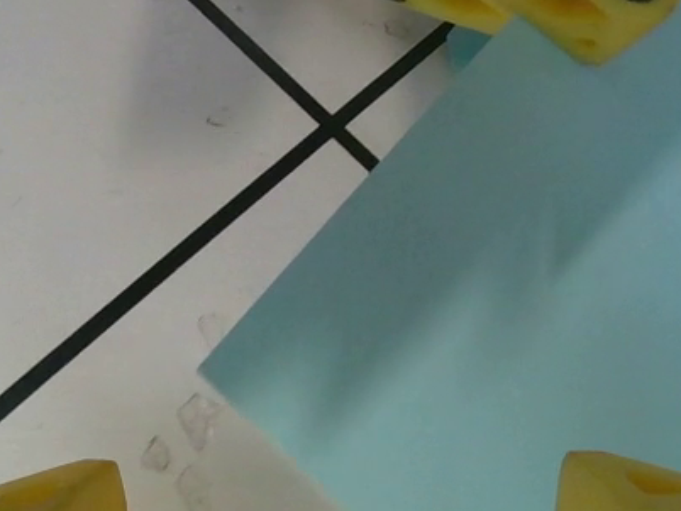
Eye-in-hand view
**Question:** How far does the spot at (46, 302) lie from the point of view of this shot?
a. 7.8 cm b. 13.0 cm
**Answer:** b.

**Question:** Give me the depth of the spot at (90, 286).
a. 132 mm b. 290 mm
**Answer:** a.

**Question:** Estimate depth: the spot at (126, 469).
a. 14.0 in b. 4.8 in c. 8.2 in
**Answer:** b.

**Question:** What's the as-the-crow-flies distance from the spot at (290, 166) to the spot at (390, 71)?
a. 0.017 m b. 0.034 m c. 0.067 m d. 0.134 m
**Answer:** b.

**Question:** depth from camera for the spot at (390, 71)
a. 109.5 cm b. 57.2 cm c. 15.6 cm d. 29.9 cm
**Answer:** c.

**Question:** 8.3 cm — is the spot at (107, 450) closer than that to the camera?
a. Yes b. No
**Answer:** b.

